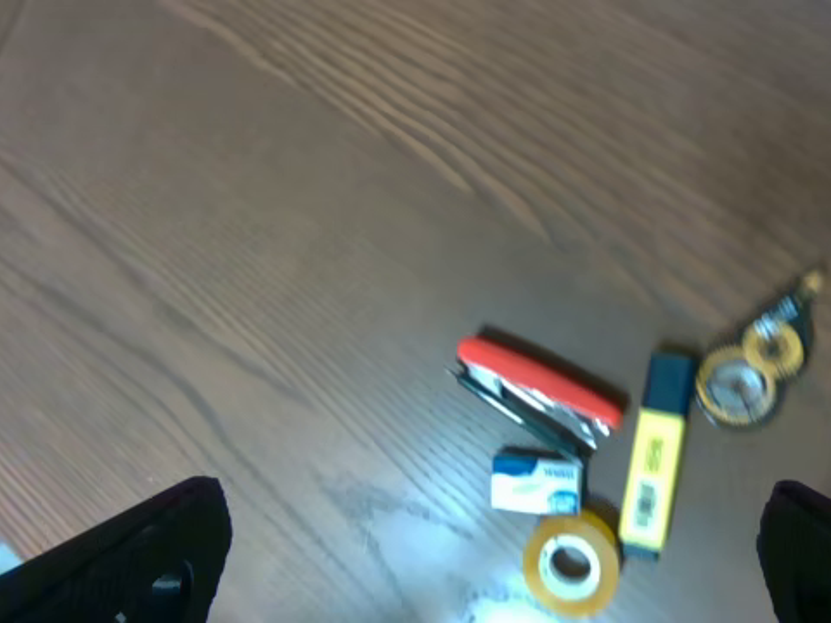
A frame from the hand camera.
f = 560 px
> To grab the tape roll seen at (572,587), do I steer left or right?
Right, I think.
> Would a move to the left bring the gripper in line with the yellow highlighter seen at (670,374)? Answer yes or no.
no
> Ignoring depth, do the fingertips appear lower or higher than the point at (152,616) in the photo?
In the photo, the fingertips appear higher than the point at (152,616).
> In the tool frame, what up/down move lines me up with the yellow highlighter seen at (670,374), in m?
The up/down offset of the yellow highlighter seen at (670,374) from the tool axis, in gripper coordinates, is 0.10 m down.
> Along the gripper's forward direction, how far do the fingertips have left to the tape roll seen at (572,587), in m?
The tape roll seen at (572,587) is 0.15 m ahead.
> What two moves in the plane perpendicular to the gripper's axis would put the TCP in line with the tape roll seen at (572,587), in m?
Aligning the claw with the tape roll seen at (572,587) in gripper coordinates takes 0.05 m right and 0.21 m down.
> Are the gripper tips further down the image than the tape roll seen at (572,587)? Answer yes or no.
No.
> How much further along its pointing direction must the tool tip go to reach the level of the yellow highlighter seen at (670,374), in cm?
Approximately 19 cm.
